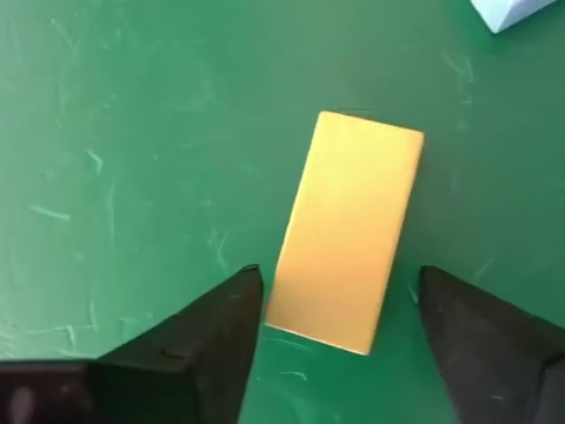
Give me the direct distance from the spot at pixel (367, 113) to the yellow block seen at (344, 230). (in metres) Roughly 0.041 m
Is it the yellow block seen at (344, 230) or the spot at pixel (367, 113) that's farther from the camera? The spot at pixel (367, 113)
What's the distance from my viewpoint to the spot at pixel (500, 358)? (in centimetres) Roughly 6.6 cm
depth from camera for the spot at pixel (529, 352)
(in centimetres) Roughly 5.9 cm
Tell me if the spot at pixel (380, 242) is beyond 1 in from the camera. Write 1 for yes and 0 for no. 1
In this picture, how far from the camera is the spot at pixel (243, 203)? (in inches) Roughly 4.6 in
